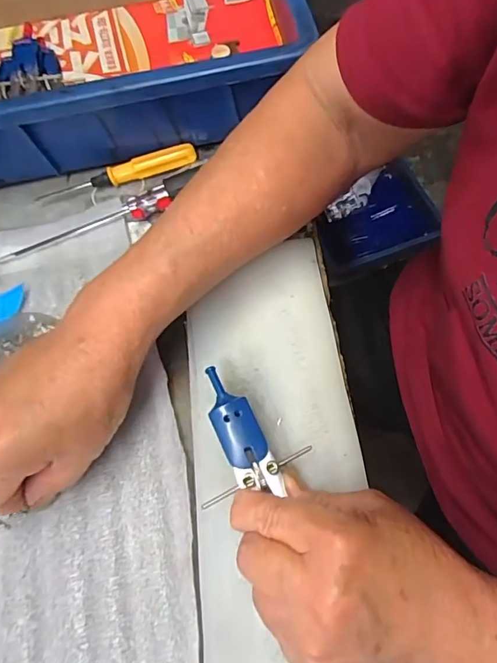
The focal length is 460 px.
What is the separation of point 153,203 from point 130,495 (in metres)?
0.20

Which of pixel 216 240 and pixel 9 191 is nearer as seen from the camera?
pixel 216 240

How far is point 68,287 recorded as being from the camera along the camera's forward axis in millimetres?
344

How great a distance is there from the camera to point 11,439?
23.0 cm

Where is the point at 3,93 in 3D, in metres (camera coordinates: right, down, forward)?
(-0.203, -0.209, 0.432)

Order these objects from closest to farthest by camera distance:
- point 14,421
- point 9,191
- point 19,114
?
1. point 14,421
2. point 19,114
3. point 9,191

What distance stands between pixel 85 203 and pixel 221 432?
0.780 feet

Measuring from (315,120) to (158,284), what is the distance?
0.12m

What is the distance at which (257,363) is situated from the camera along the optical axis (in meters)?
0.29

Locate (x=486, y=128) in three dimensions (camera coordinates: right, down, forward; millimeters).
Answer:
(111, -95, 190)

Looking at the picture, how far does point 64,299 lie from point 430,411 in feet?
0.90

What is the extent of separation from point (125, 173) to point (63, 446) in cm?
22.5

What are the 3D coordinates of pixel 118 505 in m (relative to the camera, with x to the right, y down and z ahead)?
(-0.066, 0.093, 0.278)

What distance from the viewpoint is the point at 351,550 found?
0.596 ft

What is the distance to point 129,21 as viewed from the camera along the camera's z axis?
1.547 ft

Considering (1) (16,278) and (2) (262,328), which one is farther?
(1) (16,278)

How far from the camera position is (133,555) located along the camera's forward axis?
26.5 centimetres

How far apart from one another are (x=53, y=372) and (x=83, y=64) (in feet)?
1.15

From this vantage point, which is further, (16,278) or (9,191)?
(9,191)

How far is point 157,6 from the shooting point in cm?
47.5

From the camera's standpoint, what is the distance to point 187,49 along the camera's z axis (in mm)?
438

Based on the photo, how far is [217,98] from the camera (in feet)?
1.08

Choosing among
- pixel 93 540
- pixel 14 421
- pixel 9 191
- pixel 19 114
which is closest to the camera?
pixel 14 421
